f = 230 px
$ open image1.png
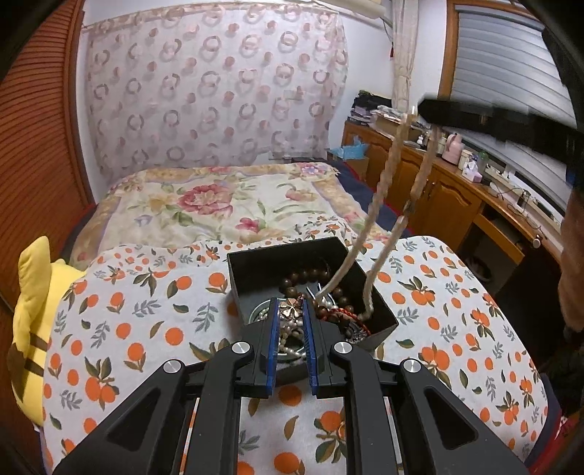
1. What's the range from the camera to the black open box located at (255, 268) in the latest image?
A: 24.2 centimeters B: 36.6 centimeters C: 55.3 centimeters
A: 24.2 centimeters
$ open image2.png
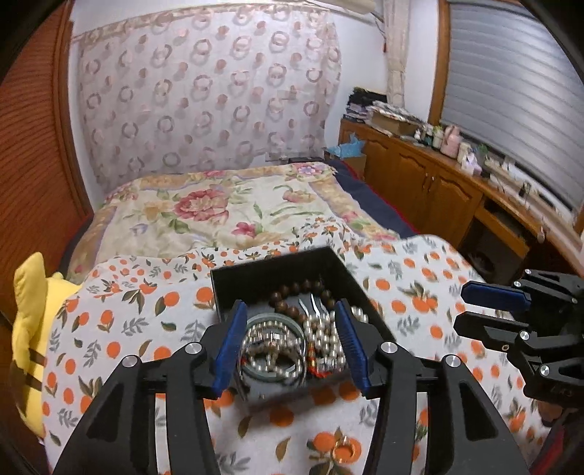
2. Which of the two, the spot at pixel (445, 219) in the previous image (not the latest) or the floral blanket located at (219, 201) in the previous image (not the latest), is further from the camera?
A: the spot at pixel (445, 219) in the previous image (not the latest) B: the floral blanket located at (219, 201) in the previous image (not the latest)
A: the spot at pixel (445, 219) in the previous image (not the latest)
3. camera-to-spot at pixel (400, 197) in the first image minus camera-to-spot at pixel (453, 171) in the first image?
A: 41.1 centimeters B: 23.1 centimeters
A: 41.1 centimeters
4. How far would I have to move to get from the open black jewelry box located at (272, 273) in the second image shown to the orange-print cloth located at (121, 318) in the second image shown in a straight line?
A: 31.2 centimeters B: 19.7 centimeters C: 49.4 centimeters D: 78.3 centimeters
B: 19.7 centimeters
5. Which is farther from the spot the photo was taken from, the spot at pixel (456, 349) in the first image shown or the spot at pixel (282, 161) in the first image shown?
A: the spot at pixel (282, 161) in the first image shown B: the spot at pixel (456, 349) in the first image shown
A: the spot at pixel (282, 161) in the first image shown
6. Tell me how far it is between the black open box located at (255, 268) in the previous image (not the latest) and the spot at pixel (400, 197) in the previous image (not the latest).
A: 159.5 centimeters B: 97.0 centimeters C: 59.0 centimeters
A: 159.5 centimeters
